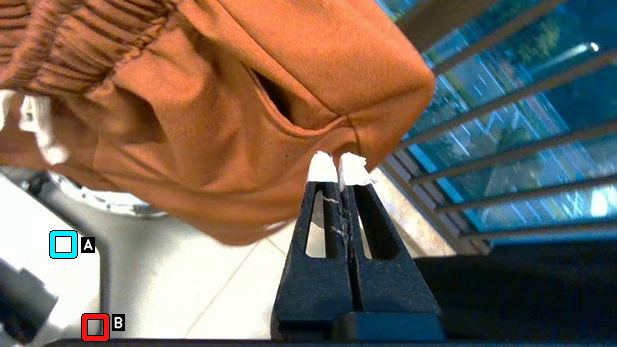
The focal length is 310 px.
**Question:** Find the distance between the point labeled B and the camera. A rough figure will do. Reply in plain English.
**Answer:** The camera sees the point labeled B at a depth of 48 cm.

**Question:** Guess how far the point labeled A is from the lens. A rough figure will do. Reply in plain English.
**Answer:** The distance from the camera to the point labeled A is 53 cm.

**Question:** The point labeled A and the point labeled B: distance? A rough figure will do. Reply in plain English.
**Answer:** The direct distance between the point labeled A and the point labeled B works out to 16 cm.

